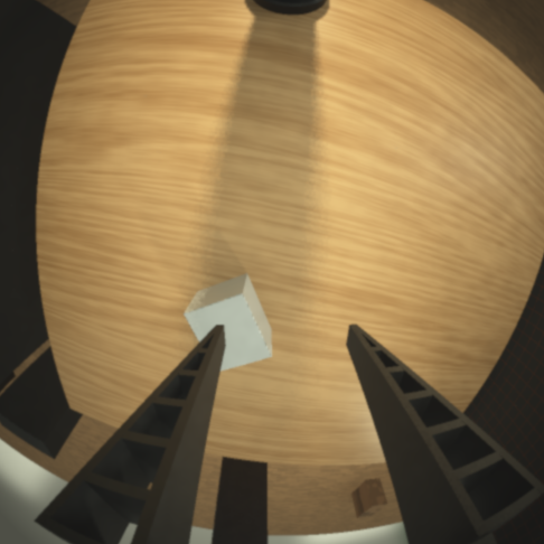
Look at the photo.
Depth-wise, of the box located at (235,318) and the surface at (90,432), the nearer is the box located at (235,318).
Measured from the camera, the surface at (401,37) is 190 millimetres away.
Going straight from the box located at (235,318) to the surface at (90,432) covers 2682 millimetres.
